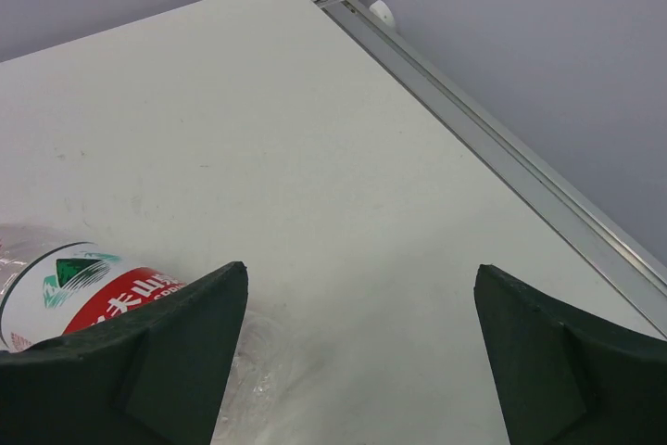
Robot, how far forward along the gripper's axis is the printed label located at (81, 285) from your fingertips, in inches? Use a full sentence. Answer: In the gripper's forward direction, the gap from the tips to the printed label located at (81, 285) measures 0.6 inches.
